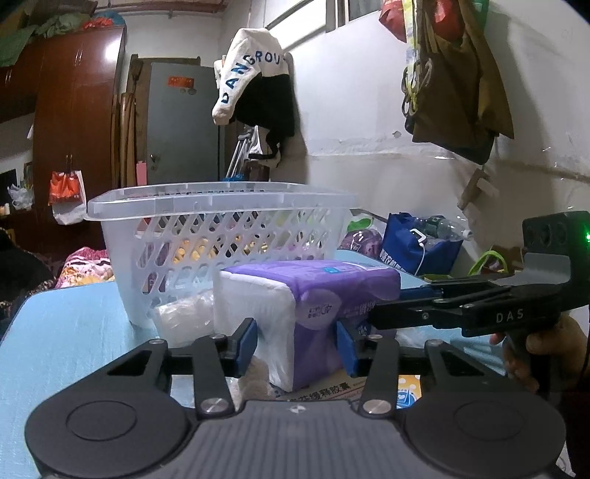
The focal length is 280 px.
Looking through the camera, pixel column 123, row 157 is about 205.0cm away.
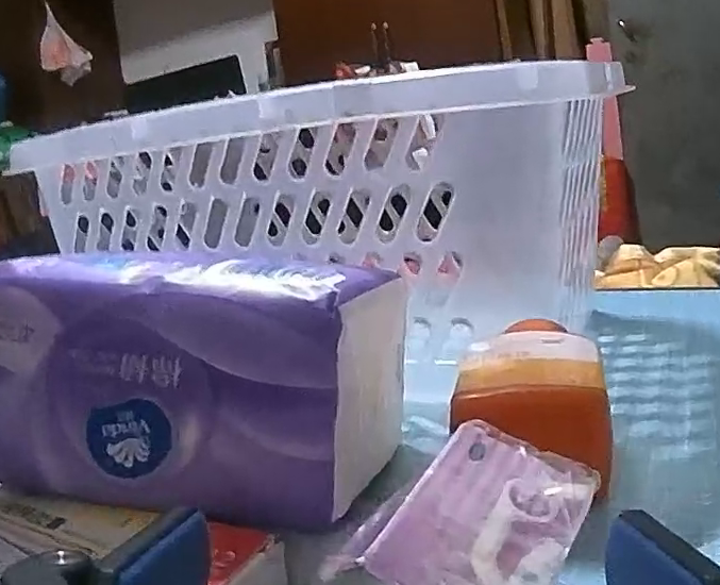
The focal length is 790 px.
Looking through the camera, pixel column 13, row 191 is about 304.2cm away.
